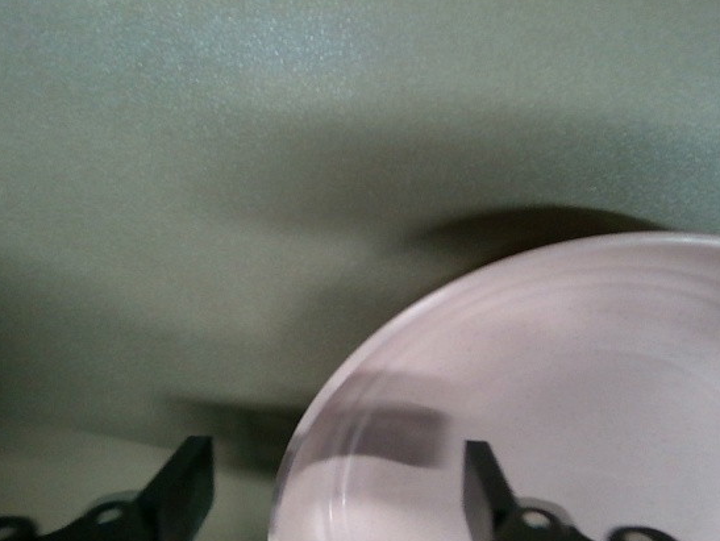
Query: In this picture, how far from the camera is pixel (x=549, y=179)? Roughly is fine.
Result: 14 centimetres
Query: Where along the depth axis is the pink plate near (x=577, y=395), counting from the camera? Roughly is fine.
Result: 15 centimetres
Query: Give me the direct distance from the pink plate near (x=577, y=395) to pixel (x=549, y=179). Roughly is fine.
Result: 7 centimetres
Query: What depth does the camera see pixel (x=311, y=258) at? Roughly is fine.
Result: 15 centimetres
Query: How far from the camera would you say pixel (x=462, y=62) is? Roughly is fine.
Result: 13 centimetres
